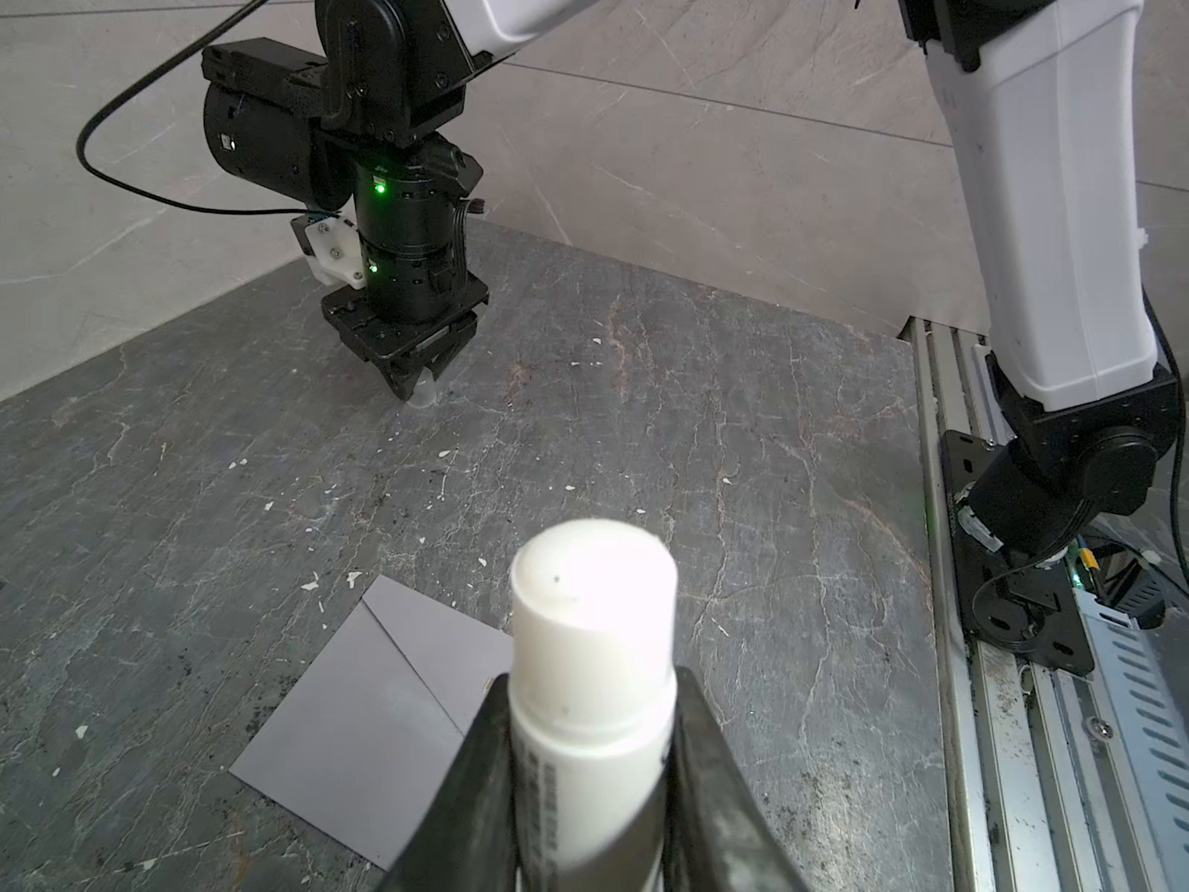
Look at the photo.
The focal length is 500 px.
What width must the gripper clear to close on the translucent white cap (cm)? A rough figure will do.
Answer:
2 cm
